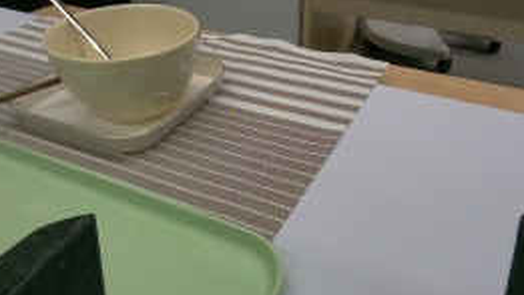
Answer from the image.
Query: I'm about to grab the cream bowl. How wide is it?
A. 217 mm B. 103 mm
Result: B
